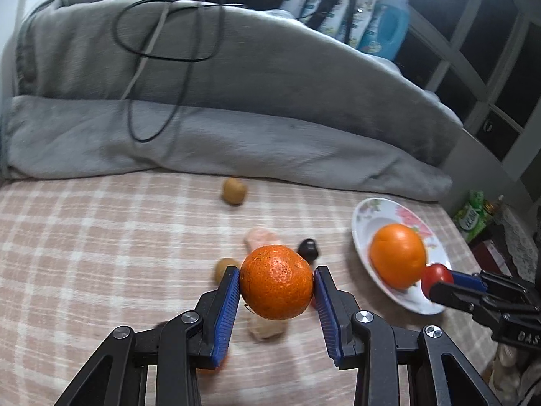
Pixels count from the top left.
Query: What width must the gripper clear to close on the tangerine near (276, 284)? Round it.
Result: 4 centimeters.
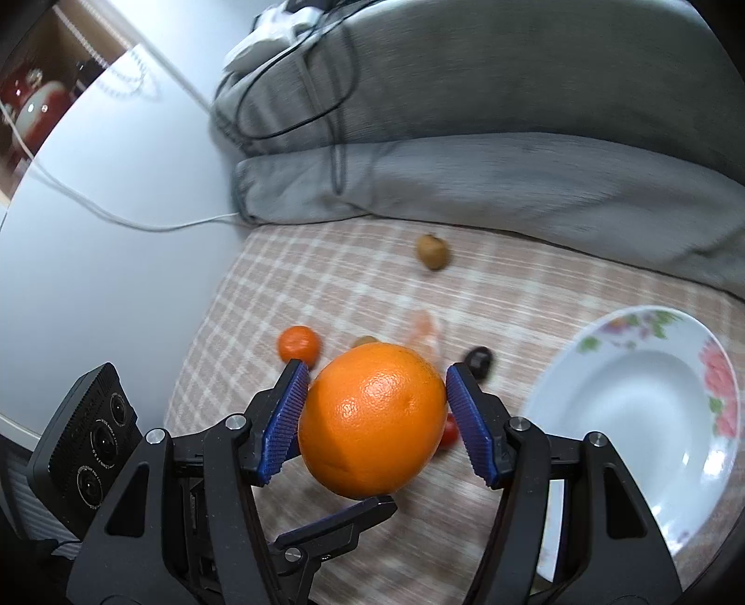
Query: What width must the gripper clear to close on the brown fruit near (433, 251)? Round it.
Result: 3 centimeters.
